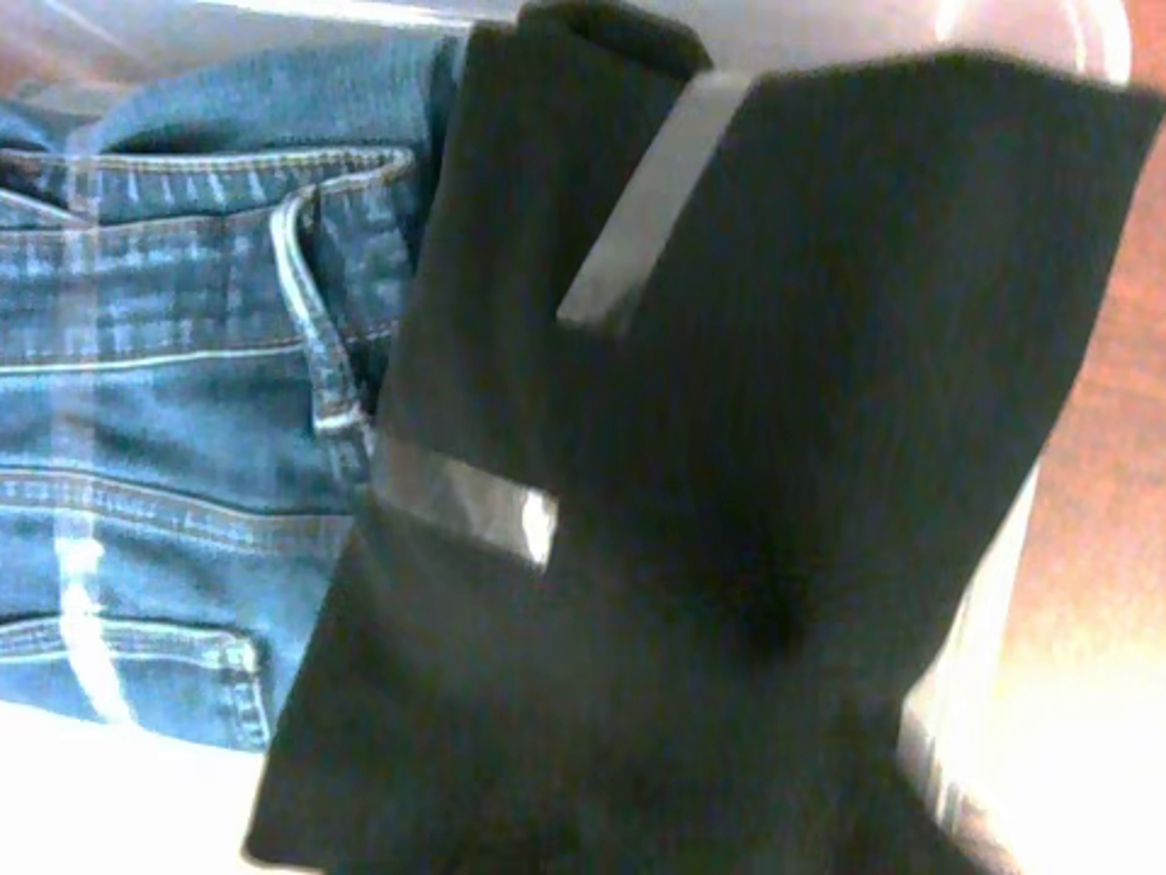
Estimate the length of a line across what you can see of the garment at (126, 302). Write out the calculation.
Real size ≈ 19.4 cm
Opposite edges: (43, 707), (173, 81)
Apparent size = √((173 - 43)² + (707 - 81)²) = 639 px
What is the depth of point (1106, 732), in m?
0.276
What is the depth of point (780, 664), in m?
0.146
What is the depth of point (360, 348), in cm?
19.8
